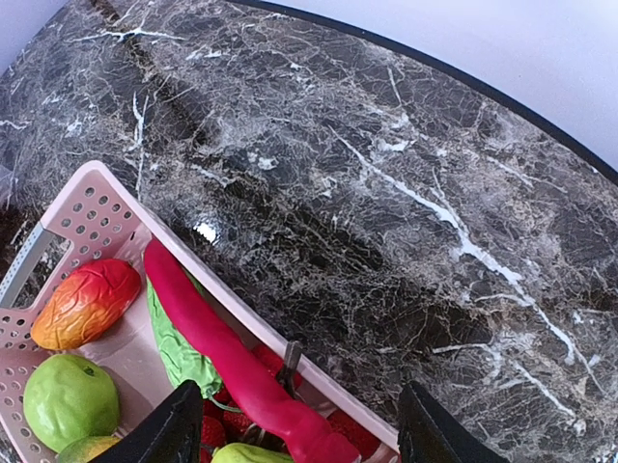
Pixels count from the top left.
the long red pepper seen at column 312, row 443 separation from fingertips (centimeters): 3.2
